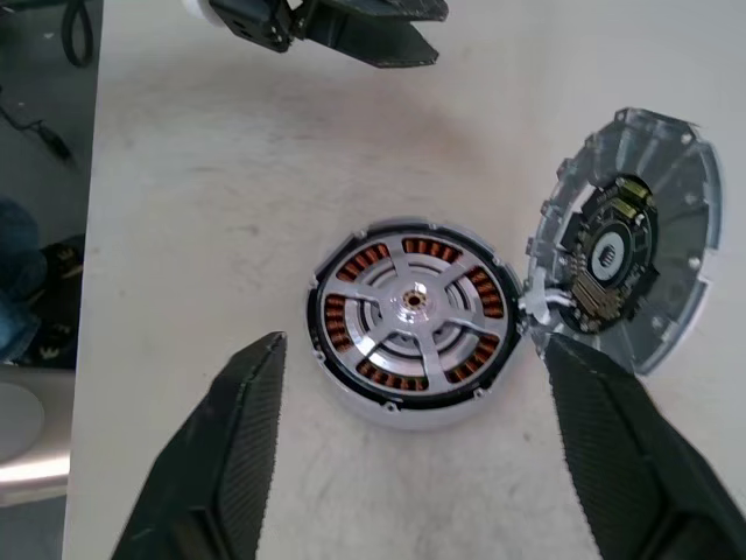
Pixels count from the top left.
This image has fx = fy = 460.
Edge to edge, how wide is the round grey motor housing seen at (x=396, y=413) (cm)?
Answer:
8.6 cm.
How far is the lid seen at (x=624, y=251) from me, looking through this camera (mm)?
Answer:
137 mm.
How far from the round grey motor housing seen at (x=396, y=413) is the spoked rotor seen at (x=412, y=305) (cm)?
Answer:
4.3 cm.
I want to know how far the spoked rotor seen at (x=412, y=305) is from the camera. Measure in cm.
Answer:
18.7 cm.
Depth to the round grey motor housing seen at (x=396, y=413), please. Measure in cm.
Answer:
17.1 cm.
